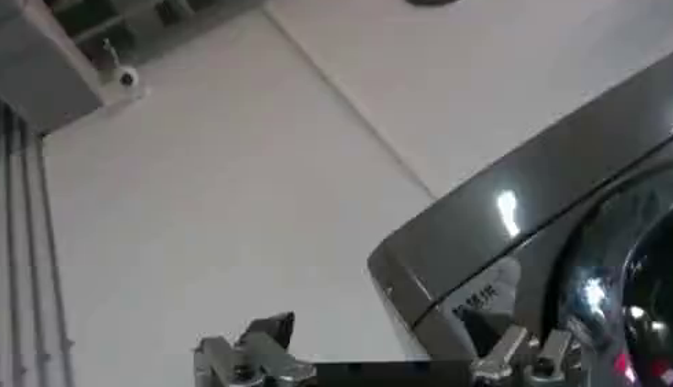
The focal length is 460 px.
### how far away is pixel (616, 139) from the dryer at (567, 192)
13 centimetres

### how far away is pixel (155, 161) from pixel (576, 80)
185 centimetres

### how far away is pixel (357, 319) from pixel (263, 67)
149 centimetres

